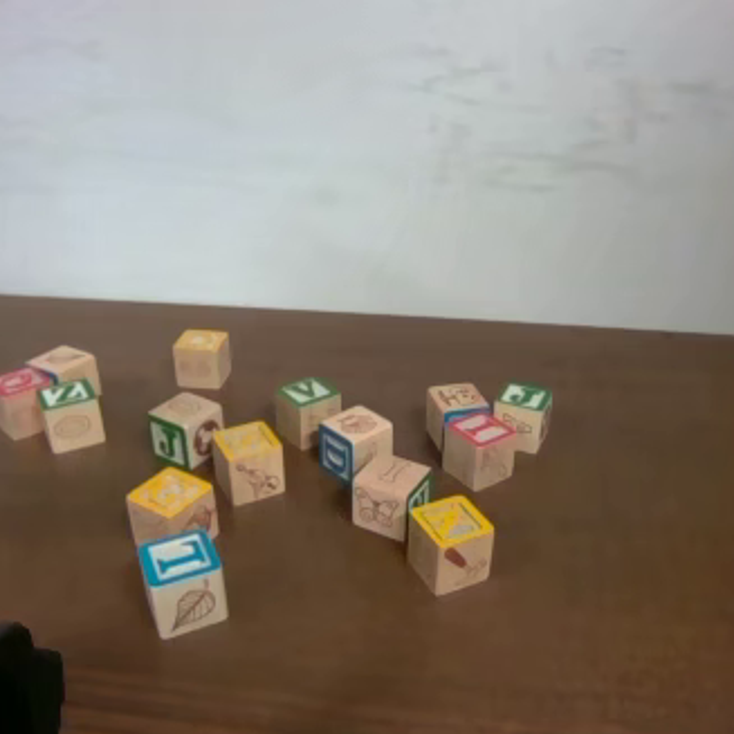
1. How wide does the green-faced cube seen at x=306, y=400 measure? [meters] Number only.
0.036
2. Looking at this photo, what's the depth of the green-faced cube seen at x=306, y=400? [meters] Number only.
0.433
